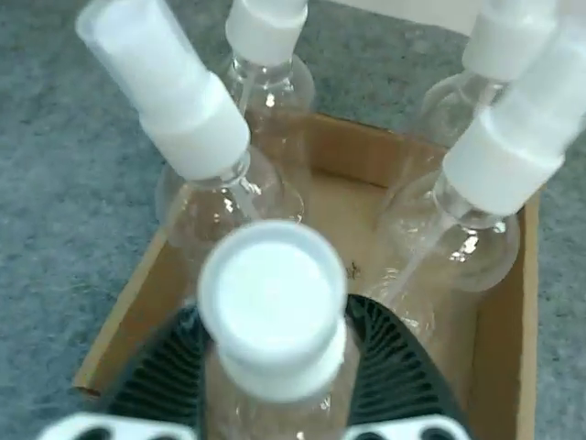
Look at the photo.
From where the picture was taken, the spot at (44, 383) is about 17.9 cm away.
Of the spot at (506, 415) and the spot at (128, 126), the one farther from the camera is the spot at (128, 126).
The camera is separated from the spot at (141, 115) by 9.4 cm.
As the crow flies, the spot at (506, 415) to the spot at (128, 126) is 24.4 cm.
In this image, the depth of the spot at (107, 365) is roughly 14.8 cm.
